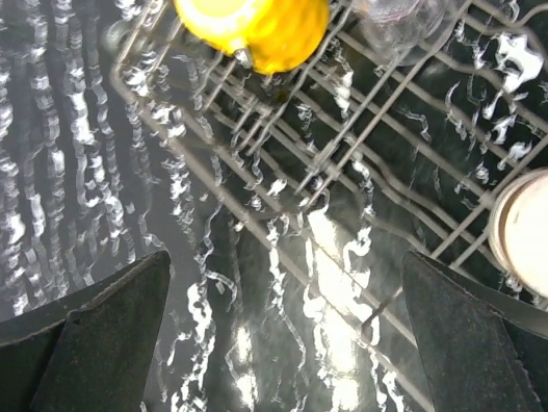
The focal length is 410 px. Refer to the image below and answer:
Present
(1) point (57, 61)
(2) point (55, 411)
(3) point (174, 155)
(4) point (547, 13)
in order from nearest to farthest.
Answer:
1. (2) point (55, 411)
2. (4) point (547, 13)
3. (3) point (174, 155)
4. (1) point (57, 61)

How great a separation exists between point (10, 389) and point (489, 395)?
90 millimetres

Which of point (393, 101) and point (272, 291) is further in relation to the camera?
point (272, 291)

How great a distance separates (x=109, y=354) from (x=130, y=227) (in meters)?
0.38

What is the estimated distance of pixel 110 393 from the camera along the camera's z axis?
0.334 feet

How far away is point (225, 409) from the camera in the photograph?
0.41 metres

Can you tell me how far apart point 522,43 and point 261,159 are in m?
0.22

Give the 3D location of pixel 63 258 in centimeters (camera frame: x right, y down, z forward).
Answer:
(-26.4, 6.6, 51.8)

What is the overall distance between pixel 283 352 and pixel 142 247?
7.60 inches

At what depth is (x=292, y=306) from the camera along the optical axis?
366 mm

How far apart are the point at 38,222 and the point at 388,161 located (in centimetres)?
45.7

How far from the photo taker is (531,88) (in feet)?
0.88

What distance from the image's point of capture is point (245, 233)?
15.18 inches

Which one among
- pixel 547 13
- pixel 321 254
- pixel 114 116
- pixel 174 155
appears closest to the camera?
pixel 547 13

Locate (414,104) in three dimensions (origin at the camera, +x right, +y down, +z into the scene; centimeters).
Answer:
(10.7, -7.7, 30.6)

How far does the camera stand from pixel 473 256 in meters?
0.29

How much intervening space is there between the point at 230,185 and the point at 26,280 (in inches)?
14.14

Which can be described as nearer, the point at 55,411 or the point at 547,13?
the point at 55,411

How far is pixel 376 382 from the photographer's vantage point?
33.3cm

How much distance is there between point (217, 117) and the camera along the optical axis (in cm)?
39.2

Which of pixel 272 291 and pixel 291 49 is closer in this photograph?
pixel 291 49

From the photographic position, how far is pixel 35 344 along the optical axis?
74 millimetres

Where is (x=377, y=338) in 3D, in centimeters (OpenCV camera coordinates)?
(8.5, 10.9, 33.0)
